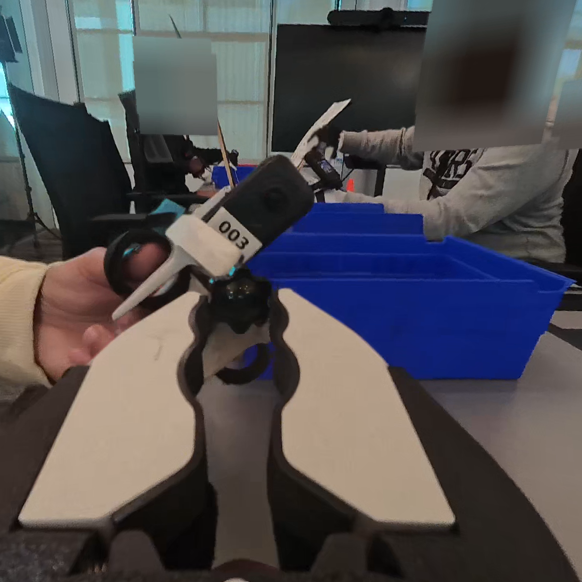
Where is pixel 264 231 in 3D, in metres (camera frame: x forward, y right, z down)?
(0.287, -0.020, -0.039)

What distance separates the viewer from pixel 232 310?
0.13m

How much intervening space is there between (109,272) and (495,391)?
14.01 inches

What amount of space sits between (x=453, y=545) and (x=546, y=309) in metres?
0.37

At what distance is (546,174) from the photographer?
3.674 feet

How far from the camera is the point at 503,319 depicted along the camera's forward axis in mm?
378

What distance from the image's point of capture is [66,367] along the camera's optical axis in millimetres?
261

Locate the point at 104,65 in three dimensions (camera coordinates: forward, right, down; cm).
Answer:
(463.8, -216.0, -254.8)

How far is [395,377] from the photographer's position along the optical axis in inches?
3.66

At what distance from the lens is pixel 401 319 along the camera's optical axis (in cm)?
36.4

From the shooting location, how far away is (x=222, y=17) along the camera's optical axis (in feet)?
15.48

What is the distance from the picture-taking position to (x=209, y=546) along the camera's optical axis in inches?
7.98

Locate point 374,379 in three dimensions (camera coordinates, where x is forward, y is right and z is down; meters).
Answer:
(0.092, 0.018, 0.020)

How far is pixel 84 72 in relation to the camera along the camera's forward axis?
4.63 m
